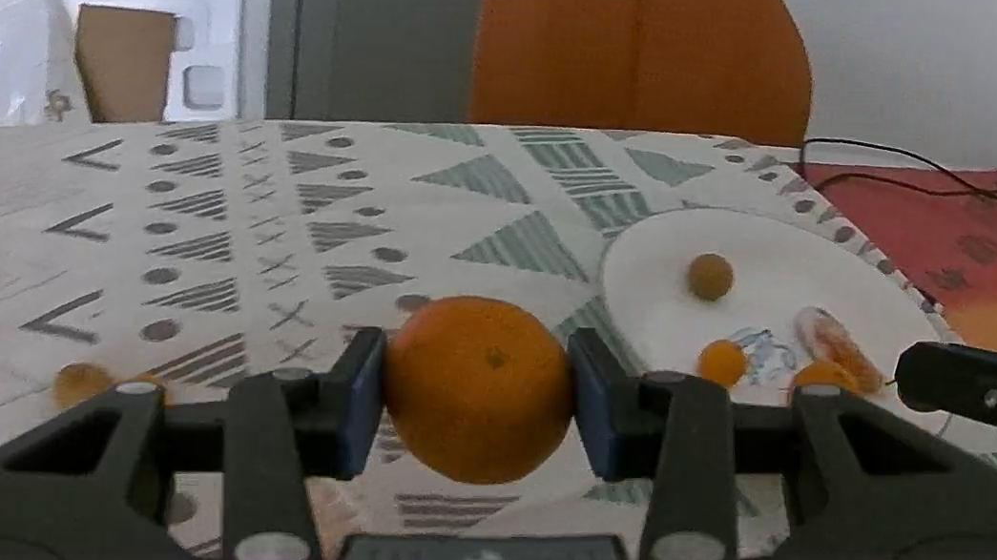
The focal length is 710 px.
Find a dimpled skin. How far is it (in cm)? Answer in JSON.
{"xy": [477, 389], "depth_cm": 12.8}
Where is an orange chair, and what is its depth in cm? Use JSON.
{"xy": [642, 27], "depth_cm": 87.1}
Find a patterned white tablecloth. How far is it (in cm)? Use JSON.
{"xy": [260, 227], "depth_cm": 40.0}
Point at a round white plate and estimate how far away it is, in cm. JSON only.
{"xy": [852, 294], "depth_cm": 39.4}
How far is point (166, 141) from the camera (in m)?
0.47
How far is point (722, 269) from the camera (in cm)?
39.6
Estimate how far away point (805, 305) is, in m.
0.40
